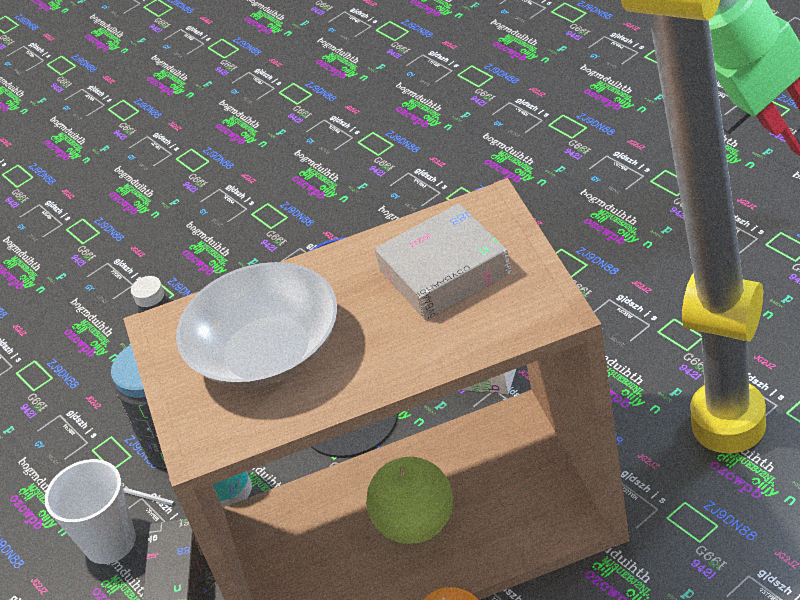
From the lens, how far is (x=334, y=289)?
1257 millimetres

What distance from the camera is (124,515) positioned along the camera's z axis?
1436 mm

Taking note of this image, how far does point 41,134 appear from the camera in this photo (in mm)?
1984

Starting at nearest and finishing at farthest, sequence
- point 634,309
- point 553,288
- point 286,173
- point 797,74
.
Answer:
point 553,288, point 797,74, point 634,309, point 286,173

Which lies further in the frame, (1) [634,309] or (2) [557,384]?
(1) [634,309]

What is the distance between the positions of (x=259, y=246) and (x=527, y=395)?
412 millimetres

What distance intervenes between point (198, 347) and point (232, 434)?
86 millimetres

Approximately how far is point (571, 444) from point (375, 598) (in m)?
0.227

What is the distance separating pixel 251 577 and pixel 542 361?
1.094ft

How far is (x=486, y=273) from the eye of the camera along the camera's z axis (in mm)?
1216

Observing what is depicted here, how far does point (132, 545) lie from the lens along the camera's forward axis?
1.468 m

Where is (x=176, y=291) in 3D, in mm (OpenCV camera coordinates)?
(-253, -10, 1719)

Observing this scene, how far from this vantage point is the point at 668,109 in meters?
1.112

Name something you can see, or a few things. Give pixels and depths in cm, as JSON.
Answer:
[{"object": "box", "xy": [443, 261], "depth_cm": 121.6}, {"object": "cup", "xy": [87, 498], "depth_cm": 147.0}]

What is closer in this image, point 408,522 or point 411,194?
point 408,522

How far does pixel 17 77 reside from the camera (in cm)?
209.0

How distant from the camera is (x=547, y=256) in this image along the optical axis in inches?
48.71

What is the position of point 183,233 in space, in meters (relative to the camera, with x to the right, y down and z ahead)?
(-0.255, -0.078, 1.789)
